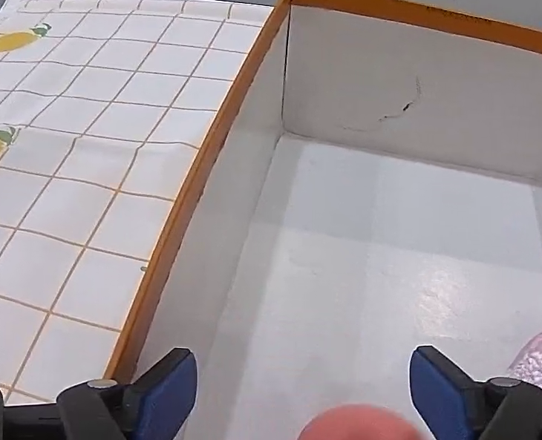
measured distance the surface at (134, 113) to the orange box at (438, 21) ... 8.7 inches
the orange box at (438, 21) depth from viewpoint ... 11.8 inches
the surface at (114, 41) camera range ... 18.5 inches
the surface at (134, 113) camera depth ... 15.4 inches
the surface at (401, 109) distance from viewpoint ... 13.5 inches
